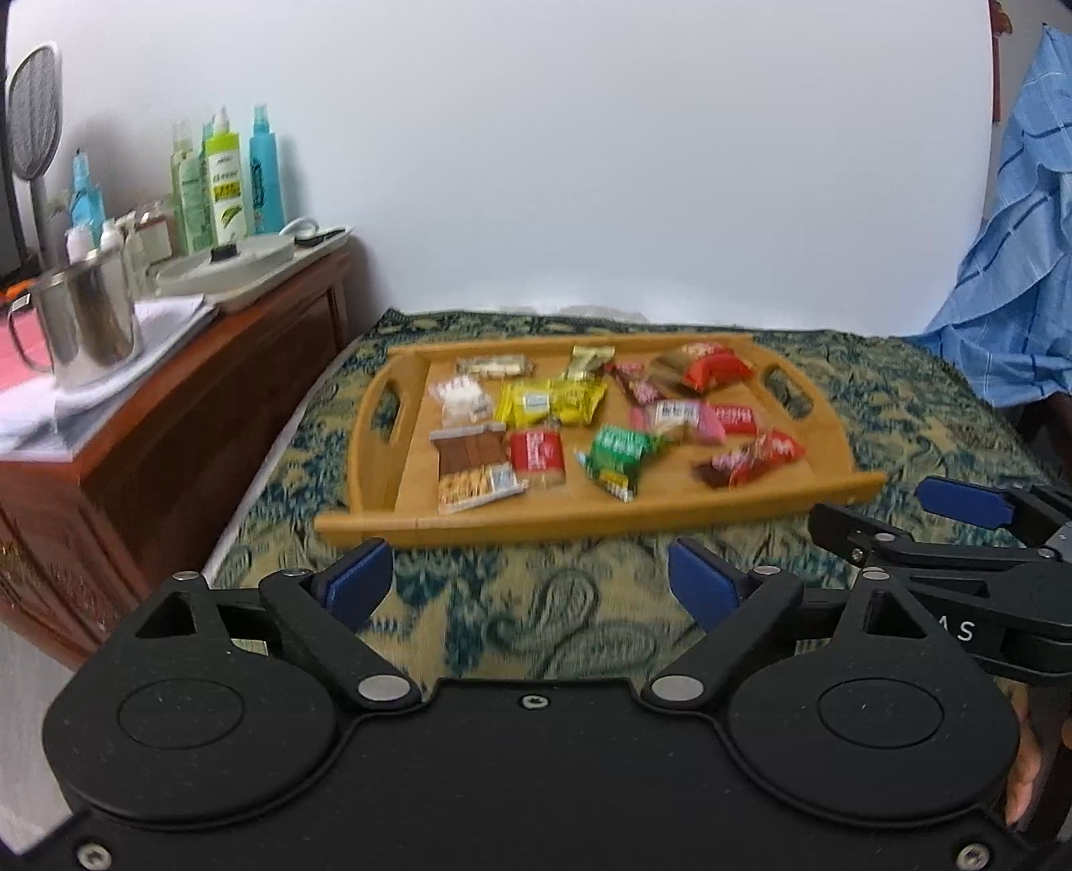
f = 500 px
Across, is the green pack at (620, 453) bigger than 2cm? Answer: yep
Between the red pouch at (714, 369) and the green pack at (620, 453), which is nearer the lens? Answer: the green pack
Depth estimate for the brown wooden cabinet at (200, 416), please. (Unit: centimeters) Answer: roughly 32.5cm
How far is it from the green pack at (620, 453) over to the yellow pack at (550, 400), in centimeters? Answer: roughly 8.2cm
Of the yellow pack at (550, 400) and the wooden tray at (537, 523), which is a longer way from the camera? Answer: the yellow pack
